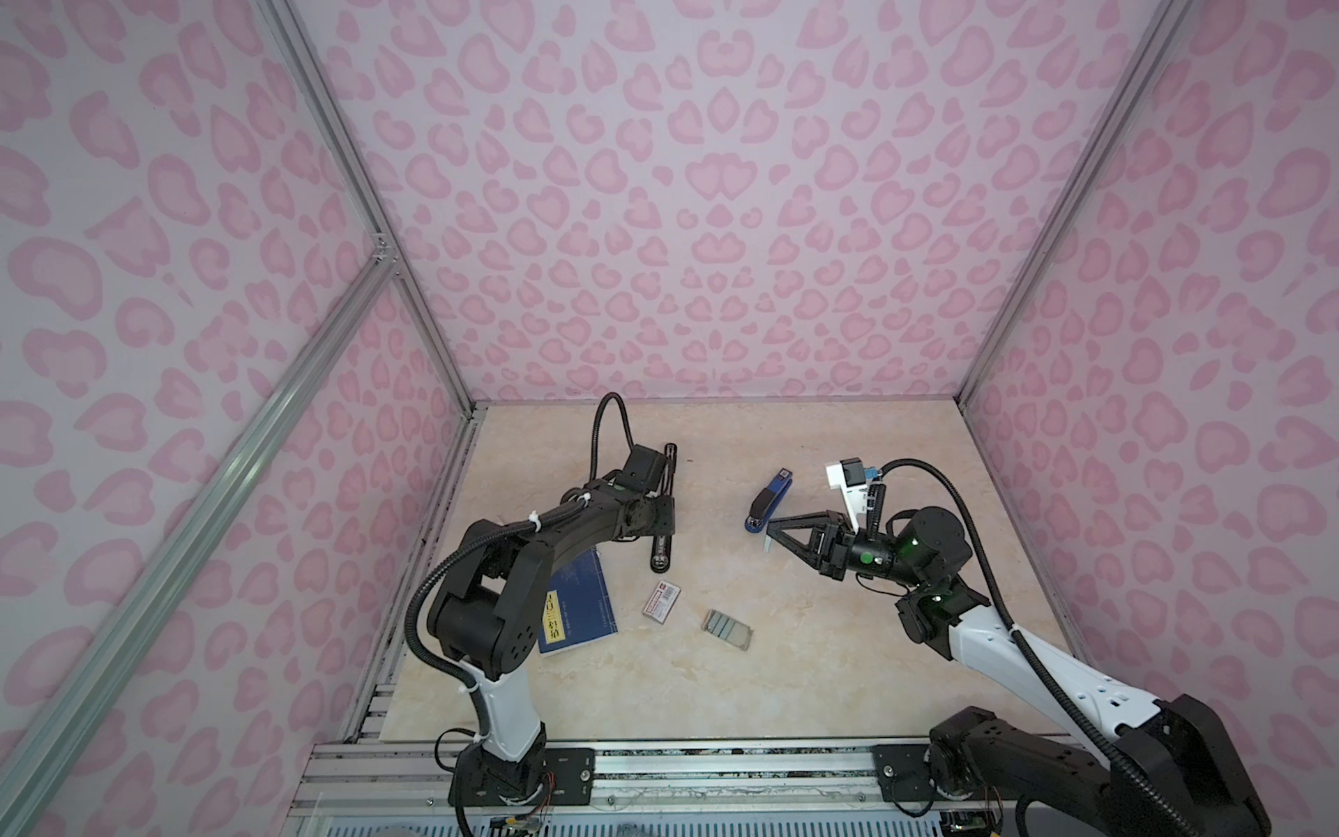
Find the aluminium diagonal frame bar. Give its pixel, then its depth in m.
(162, 574), 0.525 m
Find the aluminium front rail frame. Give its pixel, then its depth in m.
(830, 791), 0.735 m
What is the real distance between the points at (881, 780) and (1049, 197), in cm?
99.0
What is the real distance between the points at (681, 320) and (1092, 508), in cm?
83.4
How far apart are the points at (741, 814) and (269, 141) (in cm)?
111.5
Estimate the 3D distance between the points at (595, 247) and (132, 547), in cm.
76.0
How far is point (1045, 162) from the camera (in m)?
0.869
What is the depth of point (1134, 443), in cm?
82.0
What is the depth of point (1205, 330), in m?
0.701
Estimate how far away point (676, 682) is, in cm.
83.4
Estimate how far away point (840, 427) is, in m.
1.195
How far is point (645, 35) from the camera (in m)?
0.743
